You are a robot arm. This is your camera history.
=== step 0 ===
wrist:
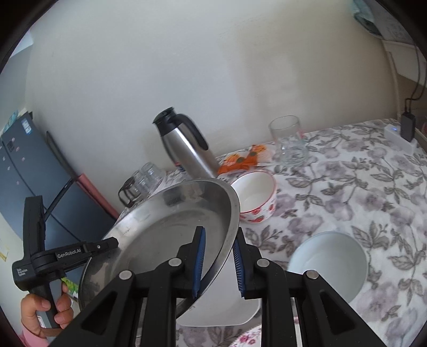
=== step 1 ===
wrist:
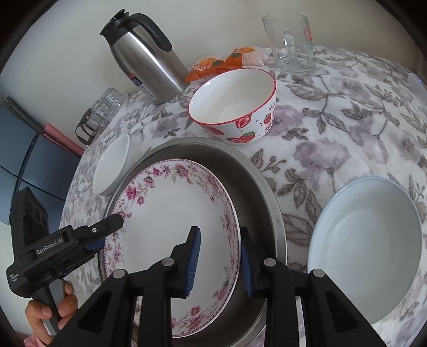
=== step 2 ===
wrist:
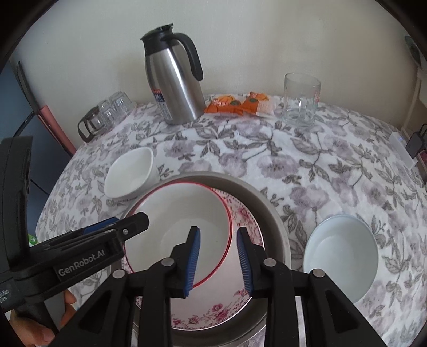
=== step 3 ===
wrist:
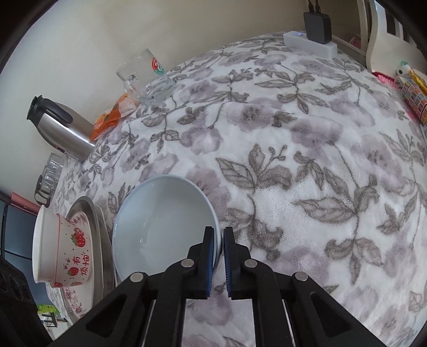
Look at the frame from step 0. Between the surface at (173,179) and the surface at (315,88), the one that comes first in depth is the surface at (315,88).
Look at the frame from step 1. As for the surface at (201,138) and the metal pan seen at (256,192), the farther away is the surface at (201,138).
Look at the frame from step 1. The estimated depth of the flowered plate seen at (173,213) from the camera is 17.6 cm.
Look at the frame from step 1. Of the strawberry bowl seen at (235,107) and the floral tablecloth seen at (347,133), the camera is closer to the floral tablecloth.
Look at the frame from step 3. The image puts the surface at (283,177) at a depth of 15.0 cm.
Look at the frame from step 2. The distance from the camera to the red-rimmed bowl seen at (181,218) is 19.4 cm.
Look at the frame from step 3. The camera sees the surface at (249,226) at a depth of 14.7 cm.
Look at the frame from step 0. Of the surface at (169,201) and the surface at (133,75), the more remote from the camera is the surface at (133,75).
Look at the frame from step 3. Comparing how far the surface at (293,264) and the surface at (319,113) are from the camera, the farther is the surface at (319,113).
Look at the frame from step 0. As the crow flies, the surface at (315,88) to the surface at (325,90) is 3.8 cm.
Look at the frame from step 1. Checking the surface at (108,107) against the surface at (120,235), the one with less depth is the surface at (120,235).
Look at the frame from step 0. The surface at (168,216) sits 20.9 cm from the camera.
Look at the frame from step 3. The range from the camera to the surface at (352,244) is 10.2 cm.
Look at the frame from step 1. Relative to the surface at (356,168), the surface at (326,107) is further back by 3.8 cm.
